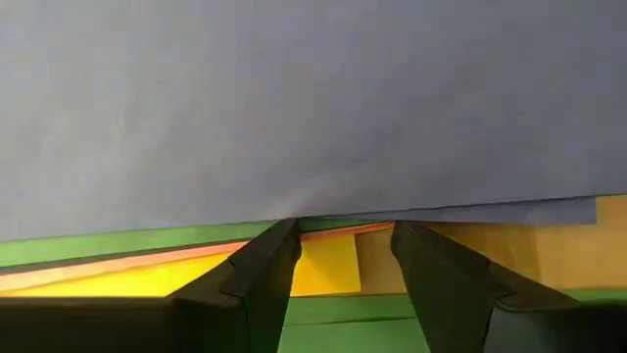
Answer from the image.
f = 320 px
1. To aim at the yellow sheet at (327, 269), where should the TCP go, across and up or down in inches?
0.2 inches left and 0.5 inches down
